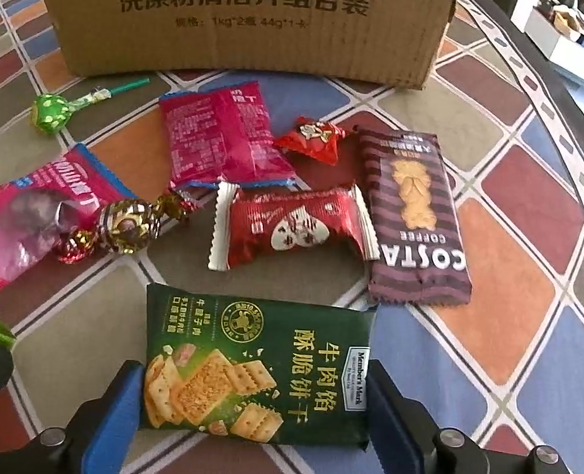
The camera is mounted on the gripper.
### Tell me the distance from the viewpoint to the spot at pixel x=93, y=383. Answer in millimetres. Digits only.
111

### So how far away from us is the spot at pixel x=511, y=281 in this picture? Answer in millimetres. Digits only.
146

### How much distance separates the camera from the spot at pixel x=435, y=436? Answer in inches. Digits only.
2.8

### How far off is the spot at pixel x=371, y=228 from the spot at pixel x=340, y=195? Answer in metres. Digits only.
0.018

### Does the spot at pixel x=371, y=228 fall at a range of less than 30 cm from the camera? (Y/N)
Y.

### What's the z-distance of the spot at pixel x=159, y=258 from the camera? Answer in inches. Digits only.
5.5

